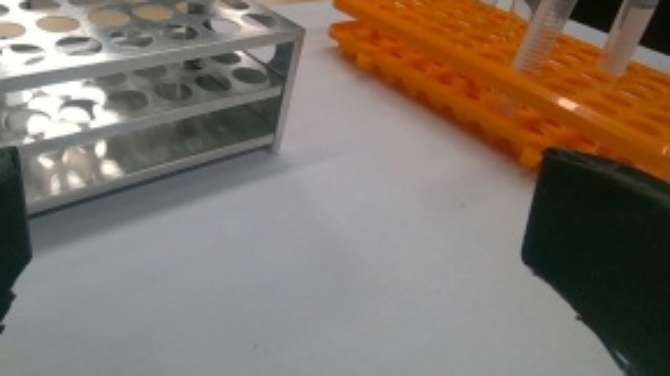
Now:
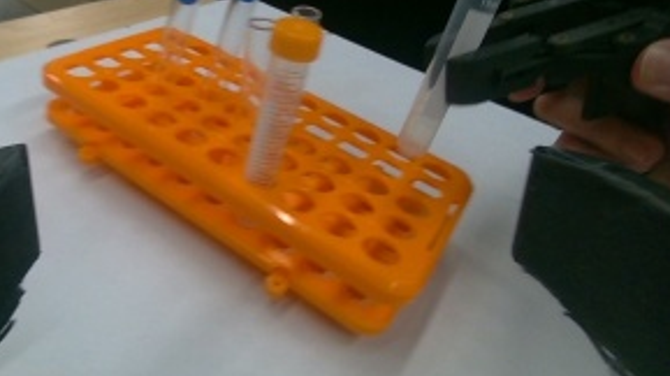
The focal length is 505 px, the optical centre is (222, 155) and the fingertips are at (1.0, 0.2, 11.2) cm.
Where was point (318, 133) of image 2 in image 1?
[571, 59]
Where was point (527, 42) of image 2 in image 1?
out of view
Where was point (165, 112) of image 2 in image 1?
[440, 28]
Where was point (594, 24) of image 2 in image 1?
out of view
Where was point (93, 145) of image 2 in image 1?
[369, 53]
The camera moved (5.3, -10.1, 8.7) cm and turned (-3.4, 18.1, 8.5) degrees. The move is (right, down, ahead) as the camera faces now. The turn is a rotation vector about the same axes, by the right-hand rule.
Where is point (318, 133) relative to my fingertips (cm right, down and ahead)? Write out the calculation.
Same point in image 1: (571, 59)
Lens distortion: small
Without the rotation = (571, 59) rotated by (3.4, -18.1, -8.5) degrees = (359, 10)
Shift in y = 10 - 133 = -123 px
Pixels from centre = 10 - 155 = -145 px
Depth = (focal length * move down - pixels from centre * move ahead) / shift = (505 * (-10.1) - (-145) * 8.7) / (-123) = (-5100.5 - (-1261.5)) / (-123) = -3839 / (-123) = 31.2 cm
Right of the camera = (x - centre x) * depth / focal length = (318 - 222) * 31.2 / 505 = 5.9 cm
Down from the camera = (y - centre y) * depth / focal length = (133 - 155) * 31.2 / 505 = -1.4 cm
Offset = (right, down, depth) - fingertips = (5.9, -1.4, 31.2) - (1.0, 0.2, 11.2) = (4.9, -1.6, 20.0) cm
Would the fingertips close on that exact spot? no
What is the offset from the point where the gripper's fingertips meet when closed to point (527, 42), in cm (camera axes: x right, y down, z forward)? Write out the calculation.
Same point in image 1: out of view, so can't triangulate
Depth by eye ~ 21.3 cm
Right of the camera = (x - centre x) * depth / focal length = (527 - 222) * 21.3 / 505 = 12.9 cm
Down from the camera = (y - centre y) * depth / focal length = (42 - 155) * 21.3 / 505 = -4.8 cm
Offset = (right, down, depth) - fingertips = (12.9, -4.8, 21.3) - (1.0, 0.2, 11.2) = (11.9, -5.0, 10.1) cm
Would the fingertips close on that exact spot? no
